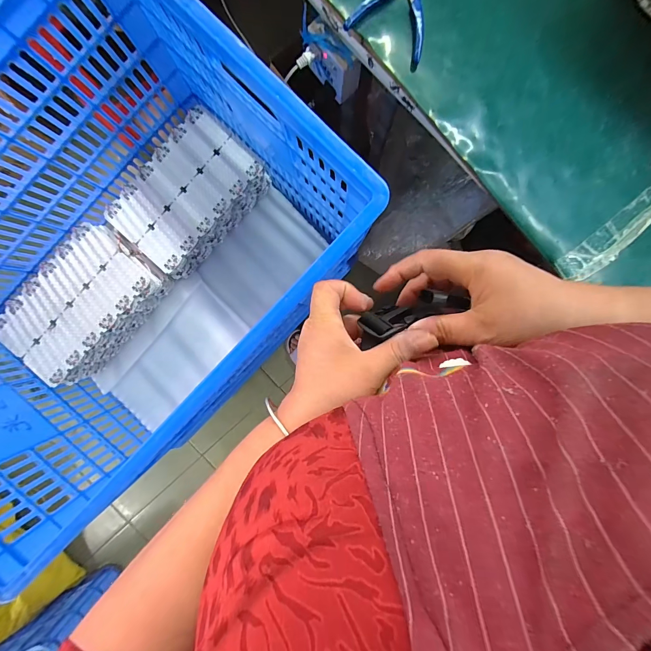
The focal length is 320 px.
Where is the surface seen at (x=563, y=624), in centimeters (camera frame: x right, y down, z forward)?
(7.0, 8.8, 9.4)

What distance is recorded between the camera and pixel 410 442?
147mm

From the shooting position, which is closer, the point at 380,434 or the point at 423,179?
the point at 380,434

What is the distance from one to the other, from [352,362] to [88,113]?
609 mm

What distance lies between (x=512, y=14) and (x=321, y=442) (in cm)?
62.1

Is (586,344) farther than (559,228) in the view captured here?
No

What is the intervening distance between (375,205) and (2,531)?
656 mm

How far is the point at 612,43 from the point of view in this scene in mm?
449

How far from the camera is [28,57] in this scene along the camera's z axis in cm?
40.1

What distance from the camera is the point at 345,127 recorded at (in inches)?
28.14

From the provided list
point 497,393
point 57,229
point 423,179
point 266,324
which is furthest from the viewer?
point 423,179

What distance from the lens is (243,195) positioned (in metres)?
0.675

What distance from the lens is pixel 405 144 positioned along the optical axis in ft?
2.983

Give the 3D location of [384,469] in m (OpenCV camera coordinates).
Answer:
(0.027, 0.064, 0.142)

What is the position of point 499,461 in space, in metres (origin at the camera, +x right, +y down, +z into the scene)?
(0.070, 0.055, 0.128)

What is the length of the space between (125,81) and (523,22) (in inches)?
23.86

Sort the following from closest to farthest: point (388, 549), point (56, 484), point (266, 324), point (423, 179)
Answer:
1. point (388, 549)
2. point (266, 324)
3. point (56, 484)
4. point (423, 179)

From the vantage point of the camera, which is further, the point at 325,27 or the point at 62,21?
the point at 325,27

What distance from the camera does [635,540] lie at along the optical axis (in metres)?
0.096

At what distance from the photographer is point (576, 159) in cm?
45.1

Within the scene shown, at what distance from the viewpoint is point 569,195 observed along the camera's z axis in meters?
0.459

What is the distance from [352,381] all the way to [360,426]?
63mm

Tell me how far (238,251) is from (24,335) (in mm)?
474
